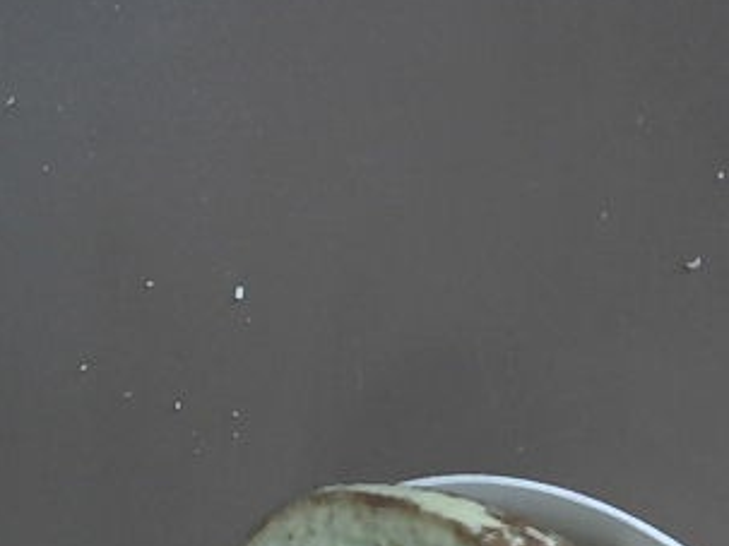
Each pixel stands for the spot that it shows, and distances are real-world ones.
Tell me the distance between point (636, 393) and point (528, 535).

10.8 cm

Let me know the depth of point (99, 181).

39.7 cm

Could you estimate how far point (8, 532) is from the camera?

39.8 cm

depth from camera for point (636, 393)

27.1 cm

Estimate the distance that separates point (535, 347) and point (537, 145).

5.4 cm

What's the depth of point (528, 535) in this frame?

17.2 cm

